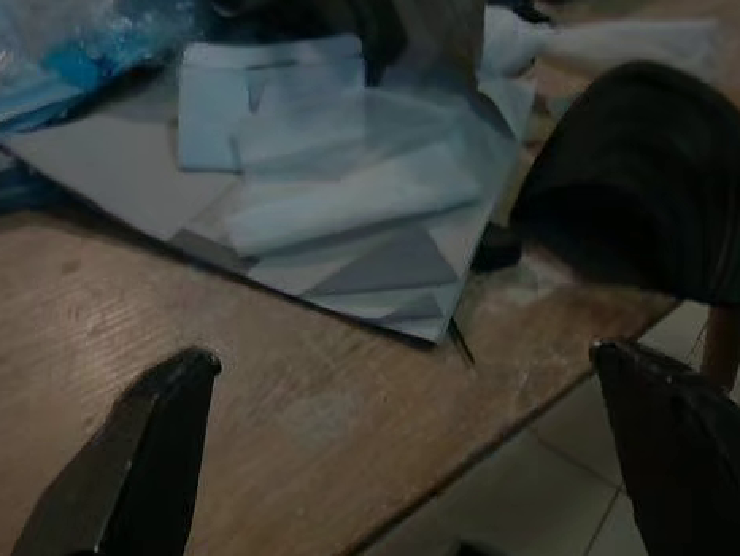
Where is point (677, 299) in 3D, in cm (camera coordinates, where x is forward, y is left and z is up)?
(24.6, -11.4, -0.8)

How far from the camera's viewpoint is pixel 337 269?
239mm

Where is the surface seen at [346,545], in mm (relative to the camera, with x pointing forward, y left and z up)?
(173, 6, -70)

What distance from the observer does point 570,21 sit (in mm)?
422

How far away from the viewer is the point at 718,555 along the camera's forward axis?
75 mm

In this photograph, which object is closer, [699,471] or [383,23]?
[699,471]

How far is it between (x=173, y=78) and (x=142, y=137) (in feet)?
0.180

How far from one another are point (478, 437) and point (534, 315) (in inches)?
2.23

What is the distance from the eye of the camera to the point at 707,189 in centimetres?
24.8

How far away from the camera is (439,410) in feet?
0.672

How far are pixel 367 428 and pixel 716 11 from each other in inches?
15.94

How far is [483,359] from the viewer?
0.220 m

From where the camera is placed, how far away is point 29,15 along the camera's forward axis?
1.018 feet

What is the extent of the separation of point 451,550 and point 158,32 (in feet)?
2.410

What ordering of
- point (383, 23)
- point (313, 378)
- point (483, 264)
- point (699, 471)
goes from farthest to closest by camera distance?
point (383, 23), point (483, 264), point (313, 378), point (699, 471)

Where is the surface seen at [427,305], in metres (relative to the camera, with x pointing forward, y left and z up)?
(0.228, -0.020, -0.010)

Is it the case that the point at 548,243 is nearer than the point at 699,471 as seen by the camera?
No

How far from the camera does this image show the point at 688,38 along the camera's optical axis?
0.300 metres

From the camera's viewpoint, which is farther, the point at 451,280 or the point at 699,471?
the point at 451,280

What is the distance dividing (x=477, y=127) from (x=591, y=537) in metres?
0.750

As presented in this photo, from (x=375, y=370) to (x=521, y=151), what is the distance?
13.1cm

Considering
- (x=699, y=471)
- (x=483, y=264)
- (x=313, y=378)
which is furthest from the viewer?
(x=483, y=264)

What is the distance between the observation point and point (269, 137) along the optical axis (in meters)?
0.279
